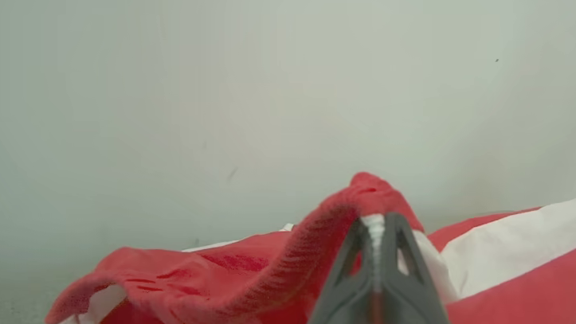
Operator: Looking at this photo, what's the depth of point [286, 92]? Reply in plain English.
Robot: It's roughly 17.3 in from the lens.
Operator: How much is the distance from point [373, 10] to point [561, 168]? Reply in plain English.
Robot: Somewhere around 25.6 in.
Operator: Depth reading at point [373, 10]? Reply in plain English.
Robot: Roughly 17.4 in from the viewpoint.
Operator: From where this photo was taken, how far away is point [204, 188]? Reply in plain English.
Robot: That's 17.5 in.
Operator: How far away from the viewer does point [76, 24] sit? Reply in plain English.
Robot: 13.6 in or so.
Operator: What's the camera's distance to point [561, 168]? Reply in plain English.
Robot: Approximately 30.9 in.
